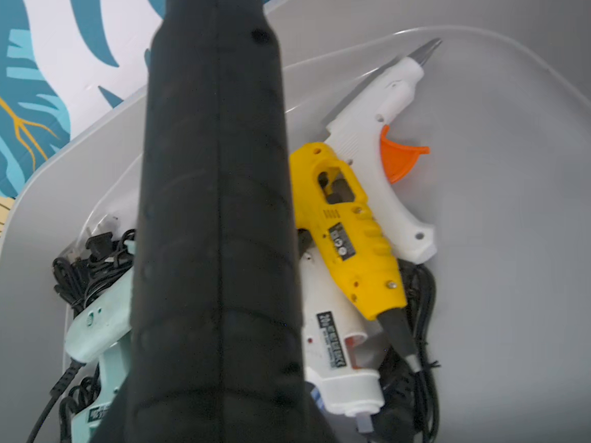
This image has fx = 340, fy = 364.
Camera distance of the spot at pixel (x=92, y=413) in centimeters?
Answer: 21.7 centimetres
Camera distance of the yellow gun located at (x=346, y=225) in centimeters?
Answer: 22.4 centimetres
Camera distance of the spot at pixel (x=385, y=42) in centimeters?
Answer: 27.0 centimetres
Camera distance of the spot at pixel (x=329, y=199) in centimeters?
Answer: 23.1 centimetres
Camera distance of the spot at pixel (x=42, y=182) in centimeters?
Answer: 28.8 centimetres
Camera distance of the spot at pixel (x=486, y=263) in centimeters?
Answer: 23.7 centimetres
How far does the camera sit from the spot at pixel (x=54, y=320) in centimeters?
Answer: 31.2 centimetres
